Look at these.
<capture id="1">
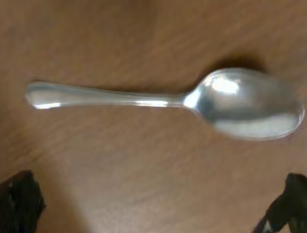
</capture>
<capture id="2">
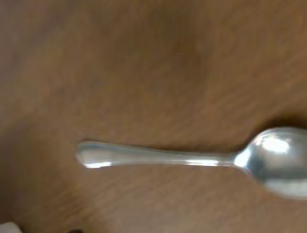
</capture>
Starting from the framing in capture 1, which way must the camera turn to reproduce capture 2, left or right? left
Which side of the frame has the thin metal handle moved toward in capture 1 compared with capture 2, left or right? left
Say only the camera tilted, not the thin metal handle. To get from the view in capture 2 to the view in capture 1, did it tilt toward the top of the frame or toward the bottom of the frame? toward the bottom of the frame
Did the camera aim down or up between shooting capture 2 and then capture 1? down
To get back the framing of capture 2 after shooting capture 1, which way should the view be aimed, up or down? up
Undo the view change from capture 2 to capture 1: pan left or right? left
